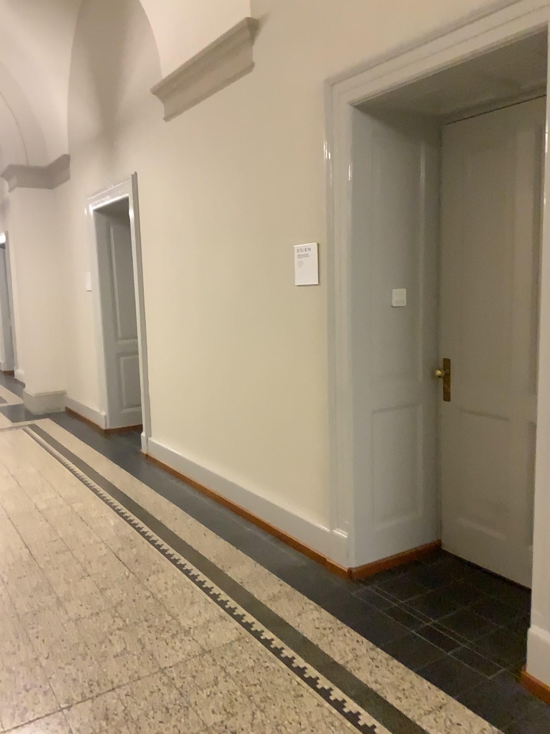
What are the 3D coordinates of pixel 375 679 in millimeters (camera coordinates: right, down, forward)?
(392, 1237, 2359)

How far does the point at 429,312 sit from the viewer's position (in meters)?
3.30

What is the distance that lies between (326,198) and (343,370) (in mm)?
866

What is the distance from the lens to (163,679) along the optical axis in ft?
7.89

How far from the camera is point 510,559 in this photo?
3.08 m

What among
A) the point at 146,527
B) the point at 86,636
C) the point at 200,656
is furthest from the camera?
the point at 146,527

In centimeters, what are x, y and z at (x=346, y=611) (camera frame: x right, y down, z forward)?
(34, 117, 285)

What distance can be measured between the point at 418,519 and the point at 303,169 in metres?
2.02

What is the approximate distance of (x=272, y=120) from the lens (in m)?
3.48

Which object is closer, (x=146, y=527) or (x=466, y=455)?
(x=466, y=455)

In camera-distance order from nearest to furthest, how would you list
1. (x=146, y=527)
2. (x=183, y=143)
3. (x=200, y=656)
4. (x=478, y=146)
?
(x=200, y=656) → (x=478, y=146) → (x=146, y=527) → (x=183, y=143)

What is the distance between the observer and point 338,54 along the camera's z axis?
2.93 metres

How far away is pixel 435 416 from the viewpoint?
133 inches

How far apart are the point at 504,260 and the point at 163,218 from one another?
285 cm

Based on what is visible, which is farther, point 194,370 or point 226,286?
point 194,370

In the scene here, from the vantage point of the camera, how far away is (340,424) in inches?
124

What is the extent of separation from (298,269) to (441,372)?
0.97 metres

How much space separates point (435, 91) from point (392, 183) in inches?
19.6

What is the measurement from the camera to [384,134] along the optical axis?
3.02 metres

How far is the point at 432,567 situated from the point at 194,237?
272 cm

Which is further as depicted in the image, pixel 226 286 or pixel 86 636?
pixel 226 286

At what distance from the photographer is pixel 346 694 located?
90.1 inches

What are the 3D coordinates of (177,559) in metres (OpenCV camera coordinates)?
(-0.54, 1.13, 3.45)
